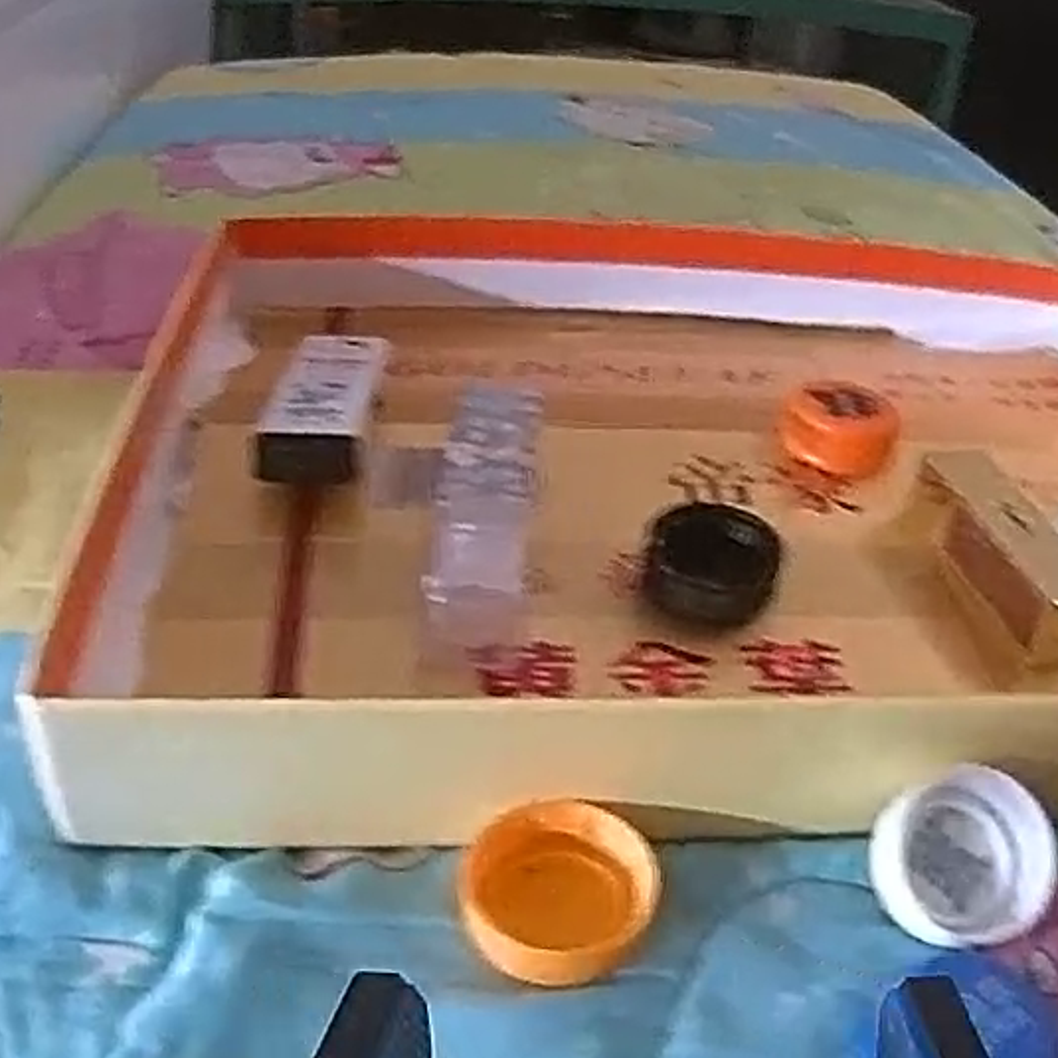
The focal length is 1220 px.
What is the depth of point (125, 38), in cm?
64.5
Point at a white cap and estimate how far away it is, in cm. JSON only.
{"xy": [964, 857], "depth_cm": 20.5}
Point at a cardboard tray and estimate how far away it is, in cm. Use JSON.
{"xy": [766, 748], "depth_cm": 20.0}
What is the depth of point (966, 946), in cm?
19.7
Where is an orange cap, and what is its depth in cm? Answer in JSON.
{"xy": [562, 886], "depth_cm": 19.8}
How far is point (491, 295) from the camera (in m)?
0.371
